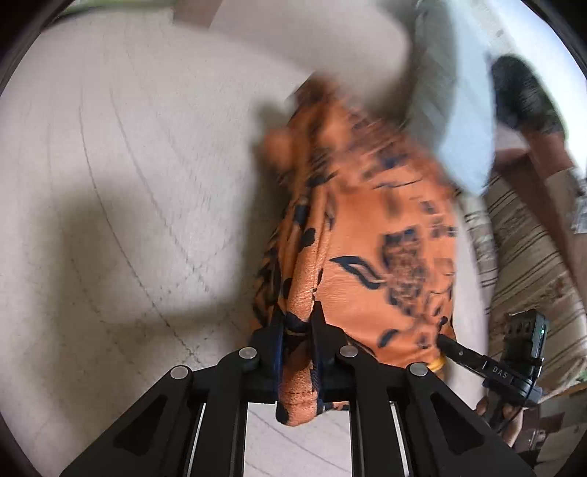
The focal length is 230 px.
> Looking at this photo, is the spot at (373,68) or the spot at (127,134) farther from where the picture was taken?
the spot at (373,68)
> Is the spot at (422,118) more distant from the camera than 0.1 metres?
yes
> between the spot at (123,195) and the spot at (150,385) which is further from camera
the spot at (123,195)
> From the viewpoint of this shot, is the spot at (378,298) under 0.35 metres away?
yes
